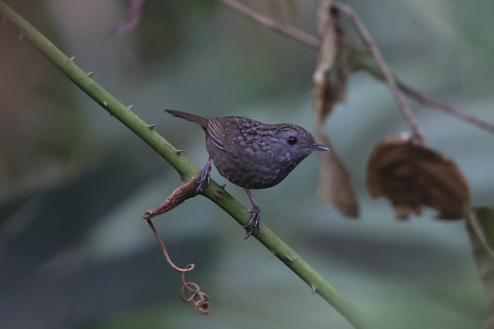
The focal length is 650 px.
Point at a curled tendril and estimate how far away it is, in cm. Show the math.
Pixel: (187, 286)
Edges: (147, 219), (208, 313)
Size in the image = √((208 − 147)² + (313 − 219)²) = 112 px
True size ≈ 7.0 cm
Distance = focal length × true size ÷ size in the image = 650 × 7.0 ÷ 112 = 40.6 cm
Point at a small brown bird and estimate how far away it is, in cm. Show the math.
Pixel: (252, 152)
Edges: (165, 111), (328, 149)
Size in the image = √((328 − 165)² + (149 − 111)²) = 167 px
True size ≈ 10.7 cm
Distance = focal length × true size ÷ size in the image = 650 × 10.7 ÷ 167 = 41.6 cm
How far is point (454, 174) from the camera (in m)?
0.546
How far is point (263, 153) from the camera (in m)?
0.418
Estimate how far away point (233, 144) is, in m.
0.435
